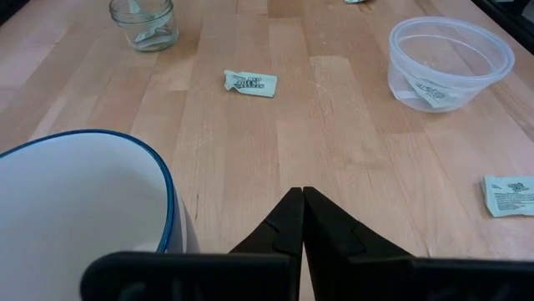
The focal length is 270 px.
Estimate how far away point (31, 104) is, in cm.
27.9
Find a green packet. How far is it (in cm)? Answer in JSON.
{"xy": [253, 84], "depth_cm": 29.6}
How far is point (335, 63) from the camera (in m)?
0.323
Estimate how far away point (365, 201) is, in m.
0.209
